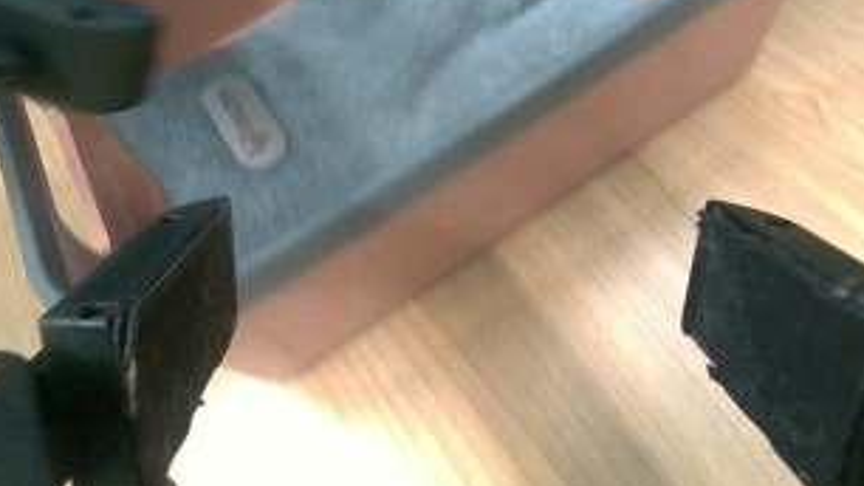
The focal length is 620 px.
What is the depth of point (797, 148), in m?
0.223
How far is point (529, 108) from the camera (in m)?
0.156
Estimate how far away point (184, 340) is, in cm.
7.6
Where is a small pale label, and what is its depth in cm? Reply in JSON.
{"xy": [232, 103], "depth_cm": 19.8}
